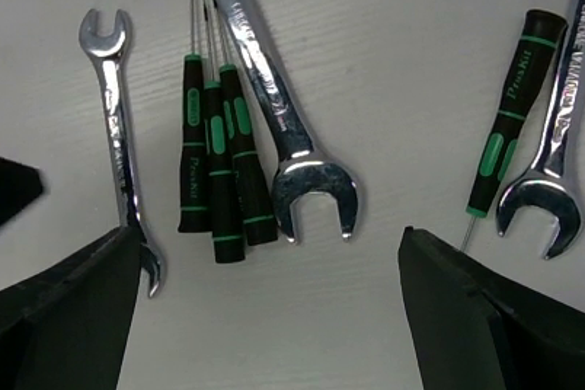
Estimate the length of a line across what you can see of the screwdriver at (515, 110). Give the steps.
Actual size ≈ 9.7 cm
Edge pixels: (480, 217), (549, 11)
Size in the image = √((549 - 480)² + (217 - 11)²) = 217 px
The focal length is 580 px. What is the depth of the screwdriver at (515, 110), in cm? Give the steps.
Depth = focal length × actual size / size in the image = 580 × 9.7 / 217 = 25.9 cm
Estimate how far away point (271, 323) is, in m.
0.31
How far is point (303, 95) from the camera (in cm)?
30.1
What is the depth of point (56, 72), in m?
0.35
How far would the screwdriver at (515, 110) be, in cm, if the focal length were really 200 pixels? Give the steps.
Depth = focal length × actual size / size in the image = 200 × 9.7 / 217 = 8.9 cm
